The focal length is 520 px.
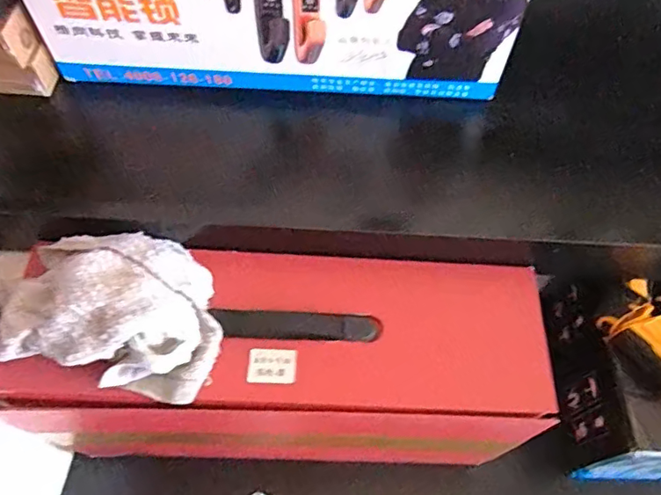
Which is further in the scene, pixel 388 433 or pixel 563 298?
pixel 563 298

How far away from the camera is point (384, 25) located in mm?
522

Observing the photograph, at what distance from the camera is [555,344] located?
68.9cm

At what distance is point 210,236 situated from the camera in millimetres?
523

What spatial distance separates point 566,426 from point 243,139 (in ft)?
1.780

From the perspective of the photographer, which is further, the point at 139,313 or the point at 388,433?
the point at 388,433

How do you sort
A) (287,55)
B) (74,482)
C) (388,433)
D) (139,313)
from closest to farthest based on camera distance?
(139,313) < (388,433) < (287,55) < (74,482)

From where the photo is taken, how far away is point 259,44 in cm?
54.9

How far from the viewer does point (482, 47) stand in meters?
0.542

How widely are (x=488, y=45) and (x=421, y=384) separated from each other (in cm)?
35.1

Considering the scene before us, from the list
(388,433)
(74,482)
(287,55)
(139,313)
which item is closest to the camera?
(139,313)

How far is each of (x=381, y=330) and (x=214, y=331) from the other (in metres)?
0.148

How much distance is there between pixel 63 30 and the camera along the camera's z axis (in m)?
0.549

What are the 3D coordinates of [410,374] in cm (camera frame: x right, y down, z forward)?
(7.1, 11.3, 45.8)

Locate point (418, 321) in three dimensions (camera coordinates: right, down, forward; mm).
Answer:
(83, 70, 489)

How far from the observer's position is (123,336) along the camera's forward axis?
0.417 meters

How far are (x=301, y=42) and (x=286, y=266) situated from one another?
0.757 feet

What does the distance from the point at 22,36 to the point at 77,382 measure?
35.5cm

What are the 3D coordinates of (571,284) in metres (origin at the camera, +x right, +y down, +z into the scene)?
(0.325, 0.050, 0.688)

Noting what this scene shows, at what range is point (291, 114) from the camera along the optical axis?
655 mm

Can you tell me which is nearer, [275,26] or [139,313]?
[139,313]

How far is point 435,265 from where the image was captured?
51.8cm
